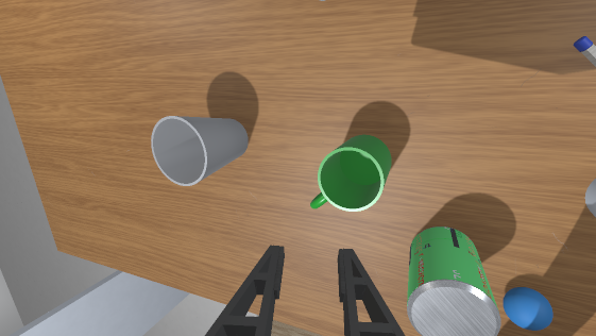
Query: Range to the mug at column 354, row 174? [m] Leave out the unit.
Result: 0.339
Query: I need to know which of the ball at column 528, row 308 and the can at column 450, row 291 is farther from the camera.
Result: ball
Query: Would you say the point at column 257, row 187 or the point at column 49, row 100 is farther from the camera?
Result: point at column 49, row 100
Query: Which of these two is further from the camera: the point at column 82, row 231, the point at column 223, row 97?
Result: point at column 82, row 231
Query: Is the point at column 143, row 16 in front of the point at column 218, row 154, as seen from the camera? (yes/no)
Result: No
